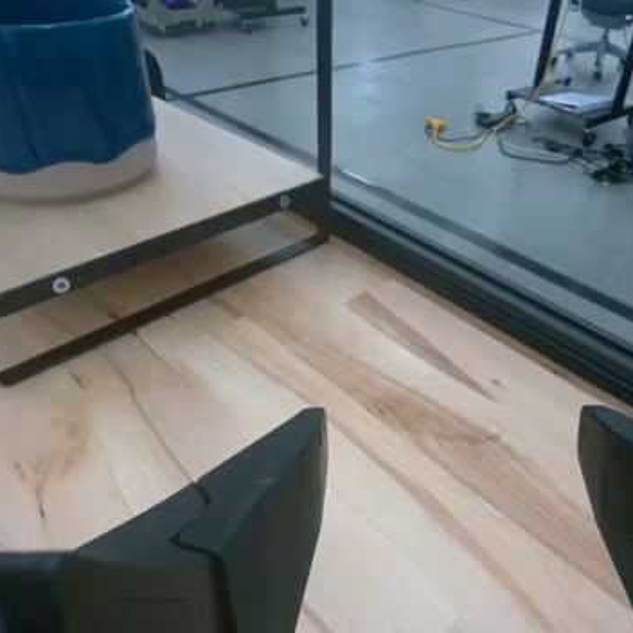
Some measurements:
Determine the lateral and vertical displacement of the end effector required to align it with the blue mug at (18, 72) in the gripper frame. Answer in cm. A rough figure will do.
19 centimetres left, then 7 centimetres up
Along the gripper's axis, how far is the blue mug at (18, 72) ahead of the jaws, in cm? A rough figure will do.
about 20 centimetres
